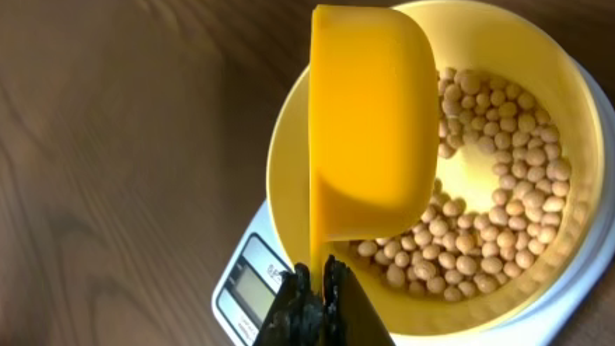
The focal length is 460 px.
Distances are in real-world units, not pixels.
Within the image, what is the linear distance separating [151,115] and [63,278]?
168 millimetres

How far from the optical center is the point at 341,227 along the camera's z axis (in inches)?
4.20

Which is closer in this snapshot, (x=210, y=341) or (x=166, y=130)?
(x=210, y=341)

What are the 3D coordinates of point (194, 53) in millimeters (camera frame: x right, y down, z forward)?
(-95, -100, 375)

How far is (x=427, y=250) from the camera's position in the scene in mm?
180

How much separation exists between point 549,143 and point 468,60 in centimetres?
4.4

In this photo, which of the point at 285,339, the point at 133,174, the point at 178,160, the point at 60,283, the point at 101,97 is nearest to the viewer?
the point at 285,339

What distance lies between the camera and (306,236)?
0.629ft

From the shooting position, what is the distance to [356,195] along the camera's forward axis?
0.10 meters

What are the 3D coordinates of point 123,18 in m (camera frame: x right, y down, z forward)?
(-0.186, -0.157, 0.451)

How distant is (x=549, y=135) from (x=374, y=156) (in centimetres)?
9.5

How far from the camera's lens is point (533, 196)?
165 mm

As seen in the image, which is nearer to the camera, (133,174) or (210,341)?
(210,341)

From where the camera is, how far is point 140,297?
34.6 centimetres

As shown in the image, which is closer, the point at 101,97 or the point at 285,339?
the point at 285,339

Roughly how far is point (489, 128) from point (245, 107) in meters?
0.19

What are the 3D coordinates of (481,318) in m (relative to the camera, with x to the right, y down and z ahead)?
(0.058, 0.049, 0.155)

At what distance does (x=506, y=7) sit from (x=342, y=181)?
186 millimetres

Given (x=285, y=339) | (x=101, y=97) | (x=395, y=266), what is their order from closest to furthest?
(x=285, y=339) < (x=395, y=266) < (x=101, y=97)

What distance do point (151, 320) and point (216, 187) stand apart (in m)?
0.11

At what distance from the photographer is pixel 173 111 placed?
0.37 metres

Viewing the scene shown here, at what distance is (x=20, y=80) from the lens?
0.56 meters

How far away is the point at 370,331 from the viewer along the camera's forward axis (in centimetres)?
7.1
